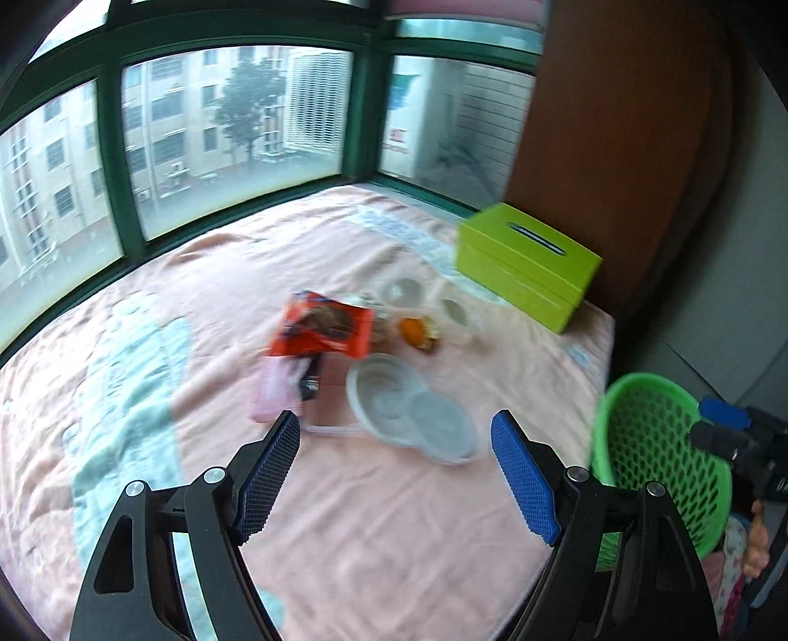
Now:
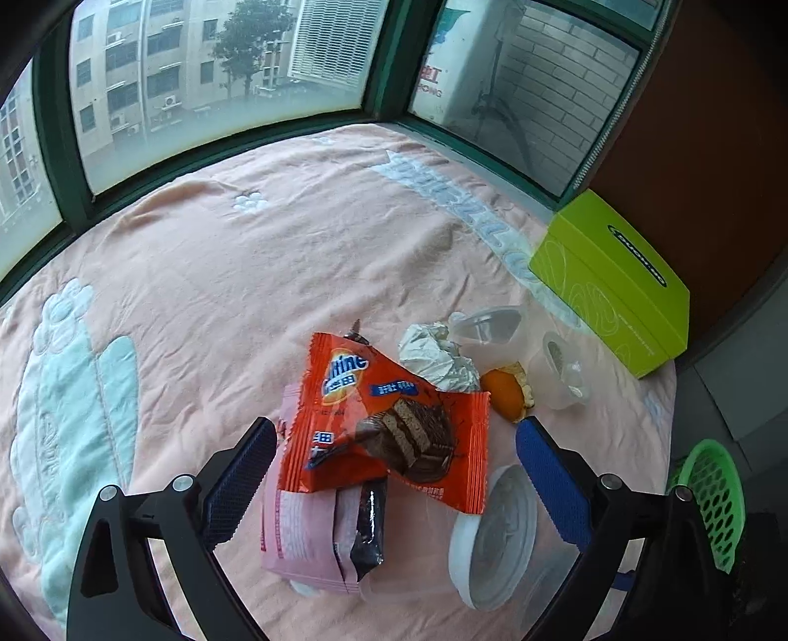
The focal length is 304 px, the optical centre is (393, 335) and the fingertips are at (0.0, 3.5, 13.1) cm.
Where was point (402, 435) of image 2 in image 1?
[323, 317]
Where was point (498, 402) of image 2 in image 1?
[407, 335]
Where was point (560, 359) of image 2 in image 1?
[463, 314]
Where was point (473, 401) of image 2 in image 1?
[365, 312]
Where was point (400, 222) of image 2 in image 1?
[358, 250]
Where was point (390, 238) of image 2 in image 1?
[350, 259]
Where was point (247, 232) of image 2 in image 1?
[259, 263]
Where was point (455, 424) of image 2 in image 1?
[354, 319]
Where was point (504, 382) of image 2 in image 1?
[411, 324]
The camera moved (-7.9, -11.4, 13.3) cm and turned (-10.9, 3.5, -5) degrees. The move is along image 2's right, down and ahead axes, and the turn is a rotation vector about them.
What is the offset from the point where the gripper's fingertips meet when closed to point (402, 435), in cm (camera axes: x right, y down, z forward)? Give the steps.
In image 1: (323, 317)
Lens distortion: small
With the camera's turn undone = (323, 317) rotated by (10.9, -3.5, 5) degrees = (305, 250)
Shift in y = 250 - 435 = -185 px
Pixels from centre = 250 - 335 = -85 px
Depth = (focal length × move down - pixels from centre × move ahead) / shift = (304 × (-11.4) - (-85) × 13.3) / (-185) = (-3465.6 - (-1130.5)) / (-185) = -2335.1 / (-185) = 12.6 cm
Right of the camera ≈ 0.4 cm
Down from the camera ≈ 4.3 cm
From the fingertips = (right, down, depth) - fingertips = (0.4, 4.3, 12.6) - (0.0, 3.5, 13.1) = (0.4, 0.8, -0.5) cm
If I closed now, would that point be between the fingertips? yes
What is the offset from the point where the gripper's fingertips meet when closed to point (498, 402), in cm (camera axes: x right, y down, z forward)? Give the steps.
In image 1: (407, 335)
Lens distortion: small
With the camera's turn undone = (407, 335) rotated by (10.9, -3.5, 5) degrees = (391, 277)
Shift in y = 277 - 402 = -125 px
Pixels from centre = 277 - 335 = -58 px
Depth = (focal length × move down - pixels from centre × move ahead) / shift = (304 × (-11.4) - (-58) × 13.3) / (-125) = (-3465.6 - (-771.4)) / (-125) = -2694.2 / (-125) = 21.6 cm
Right of the camera ≈ 8.0 cm
Down from the camera ≈ 5.0 cm
From the fingertips = (right, down, depth) - fingertips = (8.0, 5.0, 21.6) - (0.0, 3.5, 13.1) = (8.0, 1.5, 8.5) cm
If I closed now, would that point be between the fingertips? no
